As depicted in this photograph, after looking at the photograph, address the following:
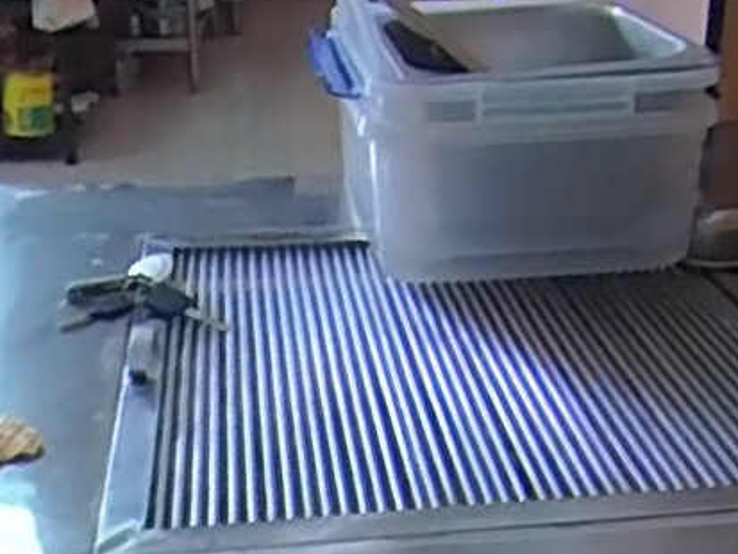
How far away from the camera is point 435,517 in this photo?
2.147ft

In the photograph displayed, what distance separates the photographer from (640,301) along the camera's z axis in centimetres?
102.3

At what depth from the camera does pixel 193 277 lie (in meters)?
1.075

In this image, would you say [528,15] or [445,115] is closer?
[445,115]

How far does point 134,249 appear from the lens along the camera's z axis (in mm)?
1082

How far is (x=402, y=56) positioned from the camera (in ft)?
3.302

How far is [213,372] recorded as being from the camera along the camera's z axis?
890 millimetres

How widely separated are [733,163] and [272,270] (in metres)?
0.605

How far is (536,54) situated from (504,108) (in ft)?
1.259

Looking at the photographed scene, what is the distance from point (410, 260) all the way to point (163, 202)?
1.340ft

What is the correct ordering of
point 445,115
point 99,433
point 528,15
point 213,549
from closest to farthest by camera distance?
1. point 213,549
2. point 99,433
3. point 445,115
4. point 528,15

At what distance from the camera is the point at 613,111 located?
0.961 meters

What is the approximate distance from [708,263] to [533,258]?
0.157m

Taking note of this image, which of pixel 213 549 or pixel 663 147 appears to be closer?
pixel 213 549

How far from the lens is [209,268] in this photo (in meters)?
1.077

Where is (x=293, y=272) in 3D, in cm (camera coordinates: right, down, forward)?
(-6.7, -0.4, 109.2)

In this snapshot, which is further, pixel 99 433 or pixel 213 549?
pixel 99 433

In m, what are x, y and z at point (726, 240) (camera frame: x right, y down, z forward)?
(0.311, -0.032, 1.043)

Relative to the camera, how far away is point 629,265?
40.95 inches

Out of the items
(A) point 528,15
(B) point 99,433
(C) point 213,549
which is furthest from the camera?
(A) point 528,15

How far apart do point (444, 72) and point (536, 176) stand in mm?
113

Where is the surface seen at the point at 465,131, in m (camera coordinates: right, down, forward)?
(0.076, -0.114, 0.949)

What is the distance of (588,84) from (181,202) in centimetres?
53.9
